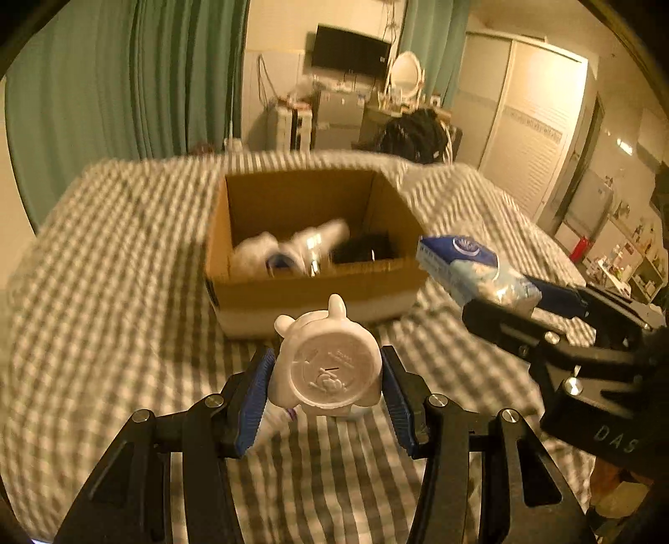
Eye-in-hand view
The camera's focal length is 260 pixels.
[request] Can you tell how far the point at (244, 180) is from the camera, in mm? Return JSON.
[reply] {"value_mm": 301}
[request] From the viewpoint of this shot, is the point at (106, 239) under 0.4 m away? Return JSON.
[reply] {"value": true}
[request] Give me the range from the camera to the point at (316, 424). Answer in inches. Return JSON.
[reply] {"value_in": 8.2}
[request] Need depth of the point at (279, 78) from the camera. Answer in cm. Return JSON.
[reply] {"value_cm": 156.8}
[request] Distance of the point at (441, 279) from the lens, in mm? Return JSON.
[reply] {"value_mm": 138}
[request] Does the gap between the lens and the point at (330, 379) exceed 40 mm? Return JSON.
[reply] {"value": true}
